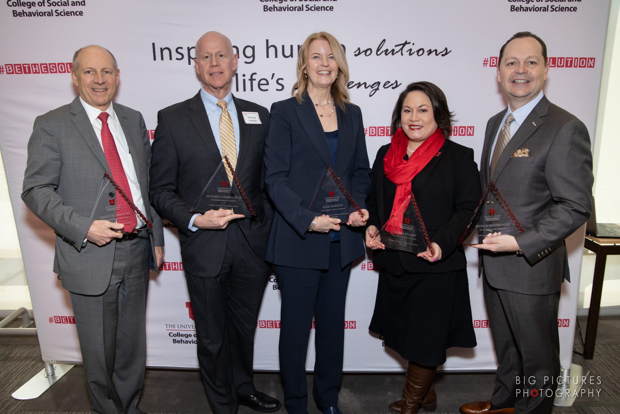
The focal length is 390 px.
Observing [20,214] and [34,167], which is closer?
[34,167]

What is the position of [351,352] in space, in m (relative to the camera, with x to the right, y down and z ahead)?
(0.33, 1.17, 3.10)

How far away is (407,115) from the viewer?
7.02 feet

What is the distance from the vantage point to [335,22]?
267 centimetres

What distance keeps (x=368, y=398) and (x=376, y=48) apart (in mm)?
2503

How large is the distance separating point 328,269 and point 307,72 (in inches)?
44.8

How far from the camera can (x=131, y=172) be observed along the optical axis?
224 centimetres

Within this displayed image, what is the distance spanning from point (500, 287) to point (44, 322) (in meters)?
3.42

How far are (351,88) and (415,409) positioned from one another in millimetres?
2171

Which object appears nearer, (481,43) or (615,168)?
(481,43)

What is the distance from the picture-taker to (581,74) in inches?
105

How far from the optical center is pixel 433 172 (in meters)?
2.09

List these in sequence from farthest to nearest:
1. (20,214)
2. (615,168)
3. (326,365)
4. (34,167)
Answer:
(615,168), (20,214), (326,365), (34,167)

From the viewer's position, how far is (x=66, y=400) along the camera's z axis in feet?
9.21

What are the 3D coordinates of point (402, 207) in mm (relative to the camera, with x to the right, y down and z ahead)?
(493, 1, 2061)

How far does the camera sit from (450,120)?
2193 mm

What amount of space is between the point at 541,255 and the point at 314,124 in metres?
1.36

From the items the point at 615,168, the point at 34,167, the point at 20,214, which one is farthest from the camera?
the point at 615,168

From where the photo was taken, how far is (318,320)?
2.40m

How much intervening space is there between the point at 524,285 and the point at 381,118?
1.45 m

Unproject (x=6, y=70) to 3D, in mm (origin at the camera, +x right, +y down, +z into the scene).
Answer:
(-2171, -974, 2758)

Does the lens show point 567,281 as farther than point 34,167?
Yes

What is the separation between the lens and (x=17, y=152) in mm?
2869
